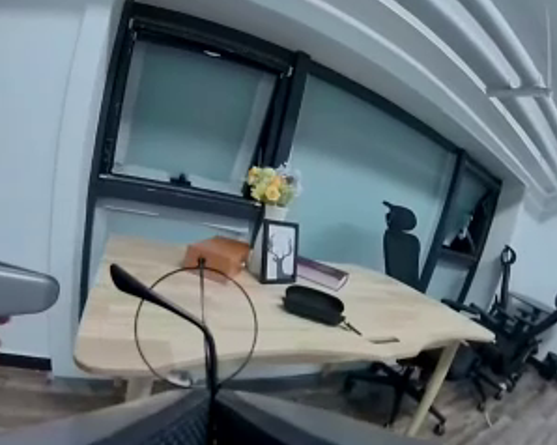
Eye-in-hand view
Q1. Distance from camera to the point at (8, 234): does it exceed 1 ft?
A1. yes

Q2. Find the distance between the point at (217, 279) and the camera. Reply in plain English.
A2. Approximately 2.5 ft.

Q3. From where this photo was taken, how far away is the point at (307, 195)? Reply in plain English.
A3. Close to 5.9 ft.

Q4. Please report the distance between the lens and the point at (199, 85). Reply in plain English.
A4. I'd estimate 4.5 ft.

